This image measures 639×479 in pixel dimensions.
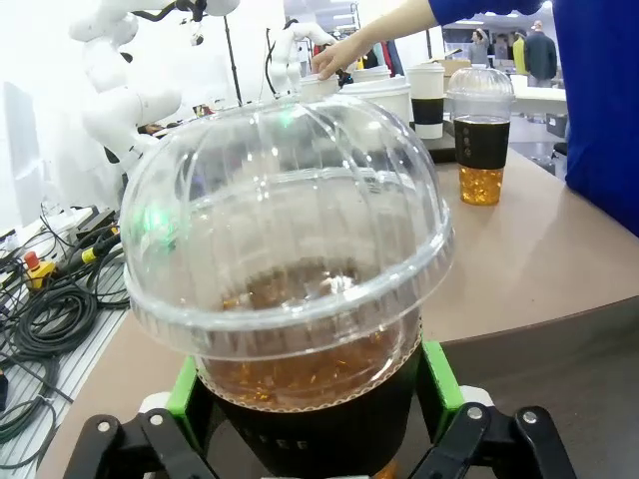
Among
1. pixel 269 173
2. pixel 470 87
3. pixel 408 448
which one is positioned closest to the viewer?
pixel 269 173

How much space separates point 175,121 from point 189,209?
277.4 cm

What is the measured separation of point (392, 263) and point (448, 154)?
0.617 metres

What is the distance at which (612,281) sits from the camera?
0.266 metres

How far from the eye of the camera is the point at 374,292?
3.05 inches

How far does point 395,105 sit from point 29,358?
0.707 metres

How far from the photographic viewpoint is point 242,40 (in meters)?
2.388

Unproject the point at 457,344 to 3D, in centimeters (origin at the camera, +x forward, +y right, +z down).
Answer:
(21.0, 8.6, 6.0)

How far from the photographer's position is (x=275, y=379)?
3.32 inches

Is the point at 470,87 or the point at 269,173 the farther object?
the point at 470,87

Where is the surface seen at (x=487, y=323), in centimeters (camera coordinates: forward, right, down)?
(25.9, 13.1, 5.9)

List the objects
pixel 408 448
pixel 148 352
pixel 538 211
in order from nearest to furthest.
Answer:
1. pixel 408 448
2. pixel 148 352
3. pixel 538 211

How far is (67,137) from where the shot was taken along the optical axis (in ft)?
8.004

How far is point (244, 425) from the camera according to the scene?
0.096 metres

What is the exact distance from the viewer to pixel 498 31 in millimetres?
4683

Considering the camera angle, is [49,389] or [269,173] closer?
[269,173]

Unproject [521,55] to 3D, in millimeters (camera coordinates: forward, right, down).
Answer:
(4790, 3361, -3220)

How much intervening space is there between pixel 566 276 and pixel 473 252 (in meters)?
0.101

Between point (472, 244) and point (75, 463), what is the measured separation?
381 mm

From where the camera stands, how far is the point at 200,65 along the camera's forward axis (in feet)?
7.750

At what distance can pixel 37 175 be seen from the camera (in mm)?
780

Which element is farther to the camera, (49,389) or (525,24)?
(525,24)

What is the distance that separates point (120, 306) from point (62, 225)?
1.797 ft
